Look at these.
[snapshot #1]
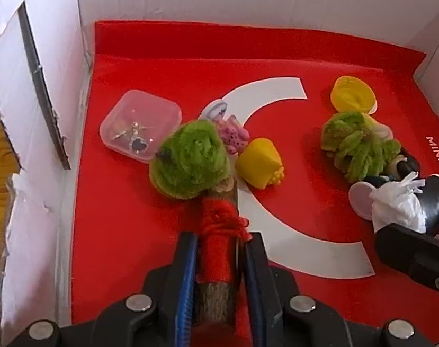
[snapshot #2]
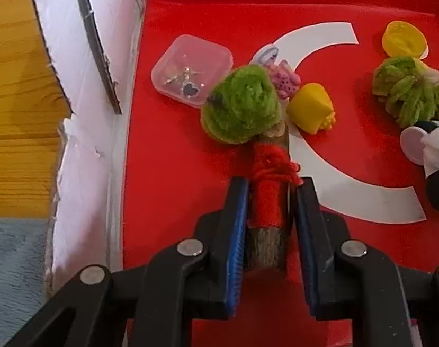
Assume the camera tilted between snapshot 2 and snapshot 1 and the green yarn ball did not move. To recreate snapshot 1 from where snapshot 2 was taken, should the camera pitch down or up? Up.
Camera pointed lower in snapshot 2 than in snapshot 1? Yes.
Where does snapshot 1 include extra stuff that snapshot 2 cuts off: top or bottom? Top.
